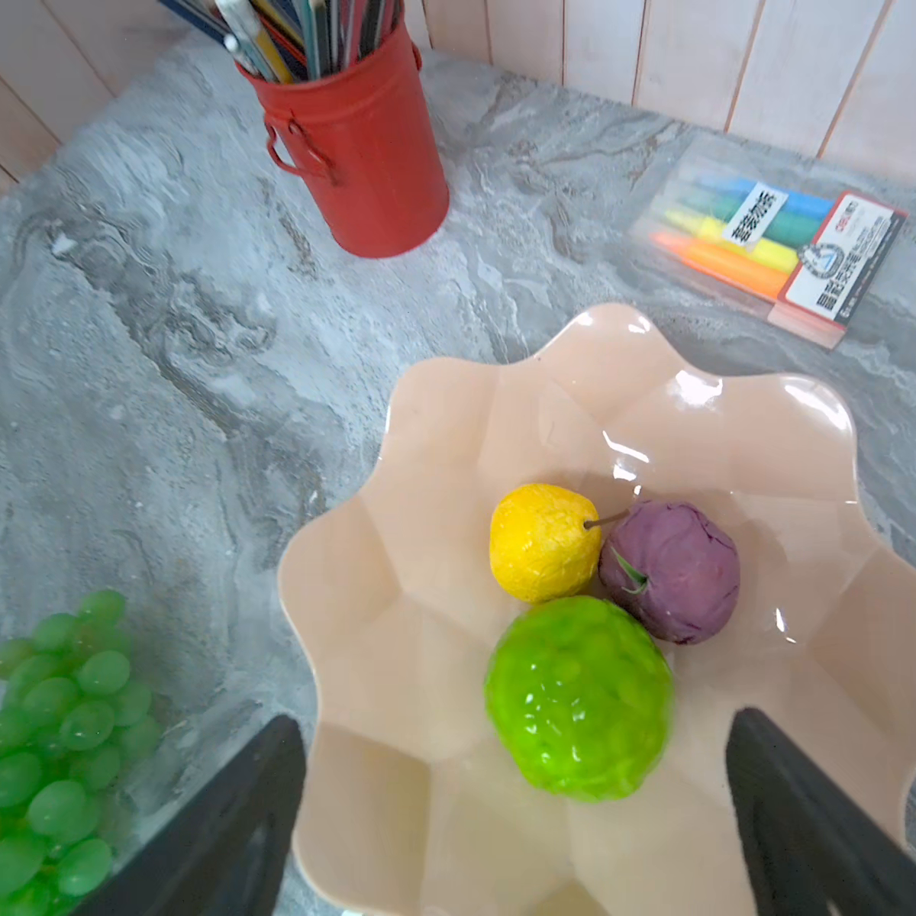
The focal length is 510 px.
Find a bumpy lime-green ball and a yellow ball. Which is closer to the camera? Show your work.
Bumpy lime-green ball: pixel (578, 685), depth ≈ 17.5 cm
Yellow ball: pixel (542, 542), depth ≈ 21.3 cm
Compare the depths: 17.5 < 21.3
Closer to the camera: bumpy lime-green ball
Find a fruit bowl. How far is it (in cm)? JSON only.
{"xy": [847, 646], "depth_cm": 20.0}
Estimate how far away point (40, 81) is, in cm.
48.8
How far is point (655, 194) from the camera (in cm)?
35.5
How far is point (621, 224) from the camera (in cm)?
34.8
